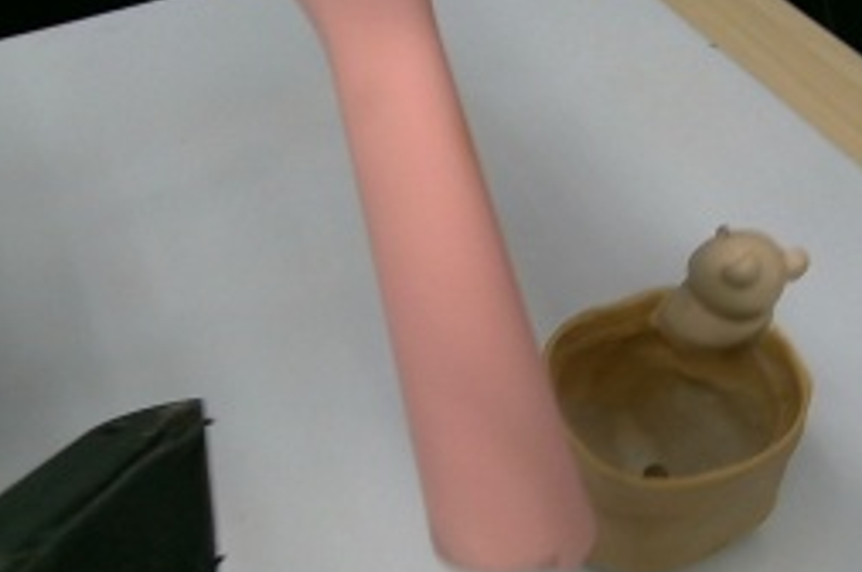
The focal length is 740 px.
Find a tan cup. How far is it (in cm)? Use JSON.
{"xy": [679, 430], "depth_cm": 25.6}
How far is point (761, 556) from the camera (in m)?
0.261
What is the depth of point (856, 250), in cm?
33.4
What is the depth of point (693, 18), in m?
0.440
